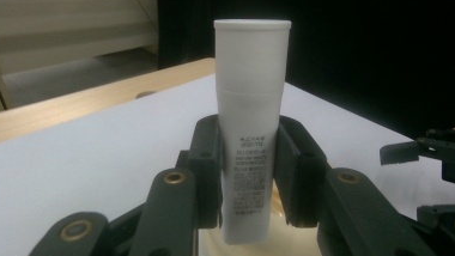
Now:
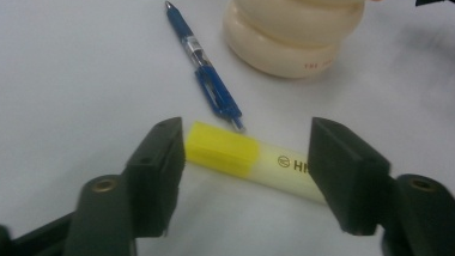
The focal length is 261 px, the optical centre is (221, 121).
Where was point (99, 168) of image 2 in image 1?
out of view
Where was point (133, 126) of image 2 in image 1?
out of view
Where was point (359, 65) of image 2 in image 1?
hidden
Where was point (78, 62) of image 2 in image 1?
out of view
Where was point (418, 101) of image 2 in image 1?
out of view
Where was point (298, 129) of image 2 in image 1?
out of view
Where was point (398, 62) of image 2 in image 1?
hidden
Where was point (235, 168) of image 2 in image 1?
out of view
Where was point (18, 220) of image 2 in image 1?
out of view
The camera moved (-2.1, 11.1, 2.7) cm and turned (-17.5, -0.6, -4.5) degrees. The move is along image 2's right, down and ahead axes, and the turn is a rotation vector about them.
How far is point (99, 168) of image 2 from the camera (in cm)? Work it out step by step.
In image 1: out of view, so can't triangulate
Depth ≈ 14.2 cm
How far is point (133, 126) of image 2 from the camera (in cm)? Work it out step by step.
In image 1: out of view, so can't triangulate
Depth ≈ 16.1 cm
